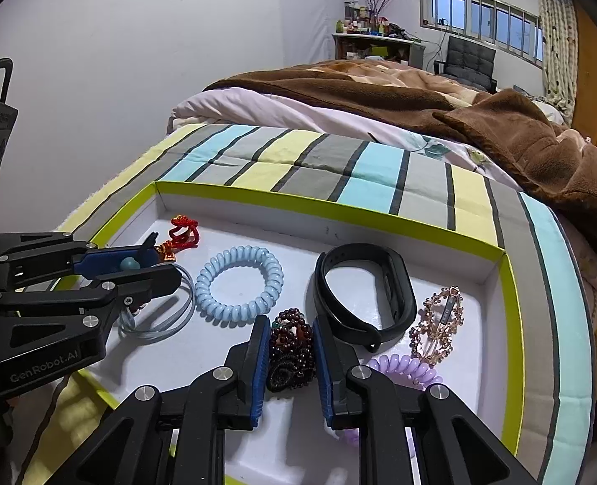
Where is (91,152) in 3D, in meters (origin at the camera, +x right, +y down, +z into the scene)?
(-0.924, -0.430, 0.829)

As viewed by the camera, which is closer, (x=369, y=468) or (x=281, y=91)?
(x=369, y=468)

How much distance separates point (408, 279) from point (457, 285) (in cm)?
4.5

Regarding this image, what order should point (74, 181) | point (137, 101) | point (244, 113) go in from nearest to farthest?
1. point (244, 113)
2. point (74, 181)
3. point (137, 101)

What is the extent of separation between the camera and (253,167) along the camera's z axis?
0.843 ft

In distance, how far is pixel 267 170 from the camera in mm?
250

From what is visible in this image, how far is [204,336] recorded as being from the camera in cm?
13.1

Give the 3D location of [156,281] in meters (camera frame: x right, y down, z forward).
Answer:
(-0.077, 0.021, 0.125)

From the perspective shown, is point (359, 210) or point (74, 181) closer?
point (359, 210)

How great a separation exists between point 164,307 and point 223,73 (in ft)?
5.018

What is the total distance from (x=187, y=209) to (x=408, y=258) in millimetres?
175

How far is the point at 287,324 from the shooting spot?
12.1 centimetres

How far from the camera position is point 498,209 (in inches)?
7.95

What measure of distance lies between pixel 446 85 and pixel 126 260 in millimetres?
1085

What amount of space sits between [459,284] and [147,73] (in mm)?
1382

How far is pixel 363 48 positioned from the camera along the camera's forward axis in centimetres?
184.8

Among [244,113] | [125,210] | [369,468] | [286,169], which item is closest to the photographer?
[369,468]

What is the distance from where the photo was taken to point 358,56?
6.061 ft

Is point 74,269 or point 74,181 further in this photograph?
point 74,181

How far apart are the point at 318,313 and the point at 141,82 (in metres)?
1.321

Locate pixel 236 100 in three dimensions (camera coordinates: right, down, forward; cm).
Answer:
(-14.2, -33.7, 52.9)

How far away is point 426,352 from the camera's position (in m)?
0.117

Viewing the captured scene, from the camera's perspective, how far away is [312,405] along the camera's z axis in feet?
0.340
